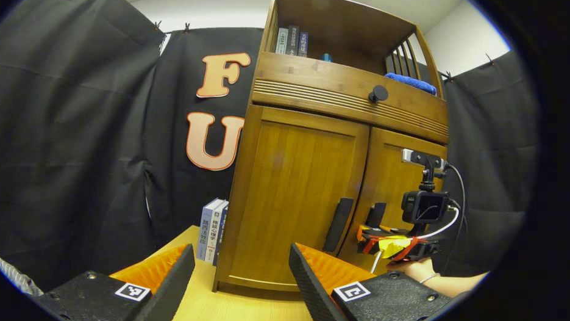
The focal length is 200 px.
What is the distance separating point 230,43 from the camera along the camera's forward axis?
2.930ft

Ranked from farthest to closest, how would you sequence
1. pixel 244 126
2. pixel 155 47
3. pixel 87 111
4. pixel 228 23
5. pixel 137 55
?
pixel 228 23 → pixel 155 47 → pixel 137 55 → pixel 87 111 → pixel 244 126

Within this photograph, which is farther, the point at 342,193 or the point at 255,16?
the point at 255,16

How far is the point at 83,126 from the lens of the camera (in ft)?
1.398

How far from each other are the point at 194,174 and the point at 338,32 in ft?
3.481

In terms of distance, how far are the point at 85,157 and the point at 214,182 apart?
0.646 metres

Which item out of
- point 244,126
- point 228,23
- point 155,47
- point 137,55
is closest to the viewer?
point 244,126

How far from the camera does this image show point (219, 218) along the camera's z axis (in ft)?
1.893

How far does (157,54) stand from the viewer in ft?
2.696

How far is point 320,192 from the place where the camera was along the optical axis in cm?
39.8

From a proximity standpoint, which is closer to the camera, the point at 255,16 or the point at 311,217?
the point at 311,217

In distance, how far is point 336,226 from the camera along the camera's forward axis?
366 millimetres

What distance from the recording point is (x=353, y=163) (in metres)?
0.401

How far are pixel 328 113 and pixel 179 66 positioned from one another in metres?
0.968

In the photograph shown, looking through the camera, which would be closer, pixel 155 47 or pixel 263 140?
pixel 263 140

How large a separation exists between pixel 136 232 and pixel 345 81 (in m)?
1.203

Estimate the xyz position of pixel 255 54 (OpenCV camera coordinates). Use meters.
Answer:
(-0.133, -0.649, 0.896)

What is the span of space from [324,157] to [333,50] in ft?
2.267

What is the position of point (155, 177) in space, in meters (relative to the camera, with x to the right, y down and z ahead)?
(-0.691, 0.114, 0.883)

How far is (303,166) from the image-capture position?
39.3cm

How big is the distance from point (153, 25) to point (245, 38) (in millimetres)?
591

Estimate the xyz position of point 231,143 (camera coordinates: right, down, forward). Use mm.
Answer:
(-256, -93, 917)

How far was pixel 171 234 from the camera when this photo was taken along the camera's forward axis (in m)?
0.961
